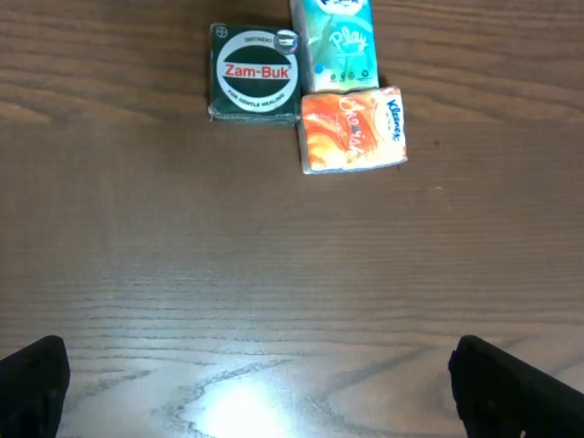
The green Zam-Buk tin measures 6 cm across.
The teal tissue pack appears at a camera distance of 27 cm.
